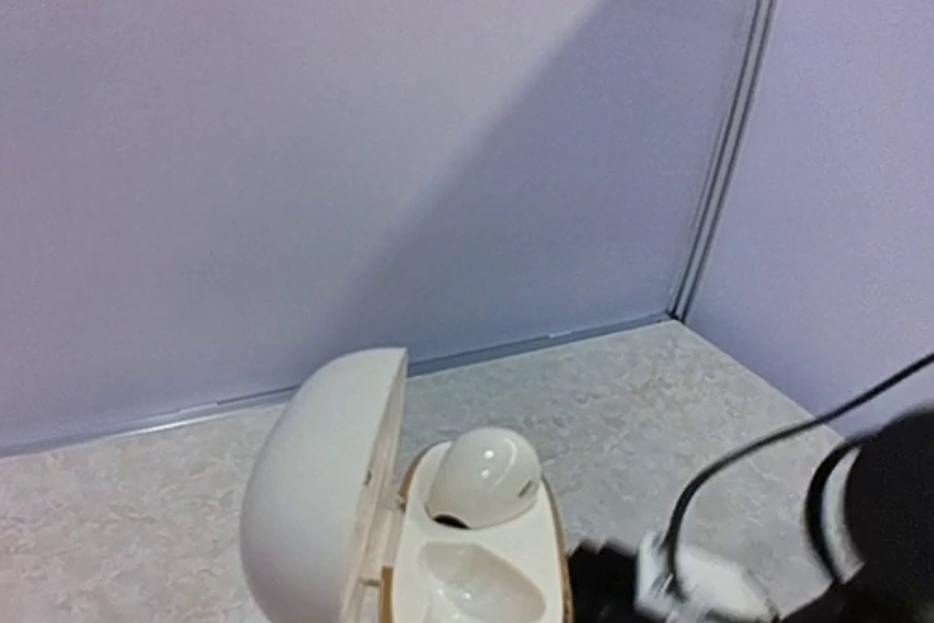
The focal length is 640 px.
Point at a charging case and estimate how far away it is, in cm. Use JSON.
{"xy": [477, 607], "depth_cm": 7.0}
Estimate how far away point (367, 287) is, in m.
0.71
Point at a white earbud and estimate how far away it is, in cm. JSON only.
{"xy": [488, 475], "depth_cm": 8.2}
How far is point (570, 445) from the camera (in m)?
0.69
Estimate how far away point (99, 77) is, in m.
0.45
